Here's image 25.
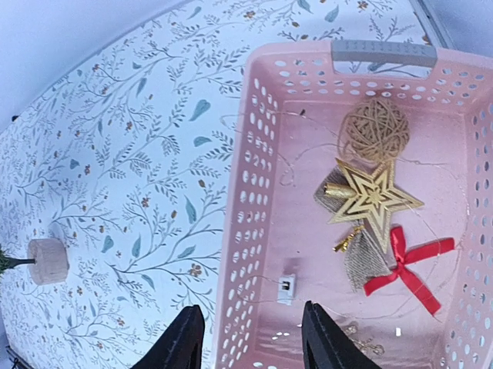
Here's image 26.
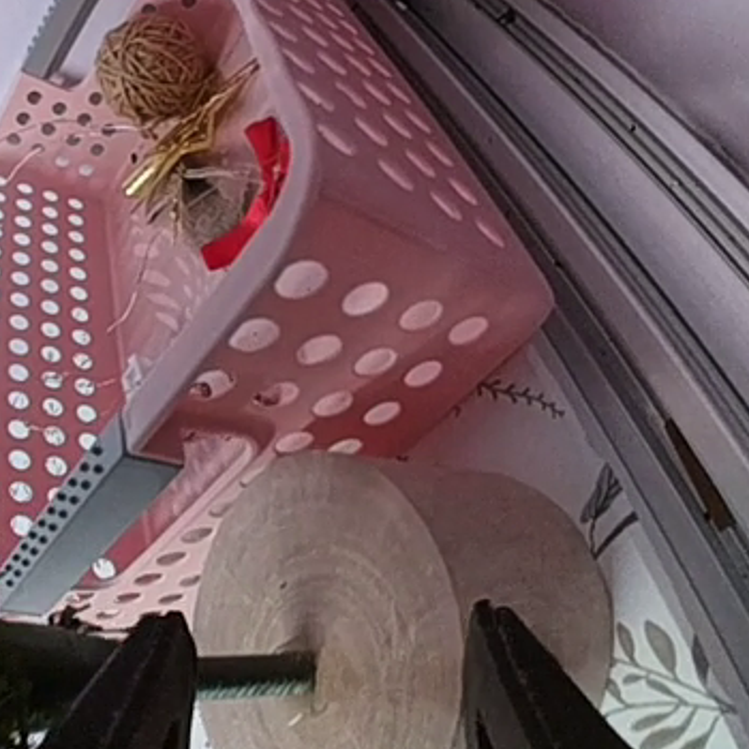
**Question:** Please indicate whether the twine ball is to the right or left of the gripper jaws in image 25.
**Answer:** right

